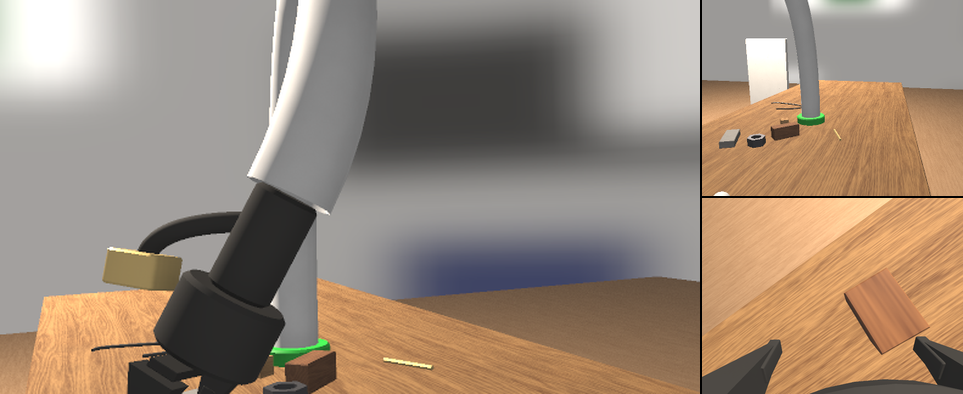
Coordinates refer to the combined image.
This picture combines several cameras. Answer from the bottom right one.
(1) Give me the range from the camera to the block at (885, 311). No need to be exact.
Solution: 9 centimetres
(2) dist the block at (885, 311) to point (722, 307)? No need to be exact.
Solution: 111 centimetres
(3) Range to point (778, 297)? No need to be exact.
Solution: 16 centimetres
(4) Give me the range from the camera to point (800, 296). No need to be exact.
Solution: 16 centimetres
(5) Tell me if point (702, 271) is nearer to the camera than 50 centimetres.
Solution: no
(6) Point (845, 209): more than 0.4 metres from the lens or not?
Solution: yes
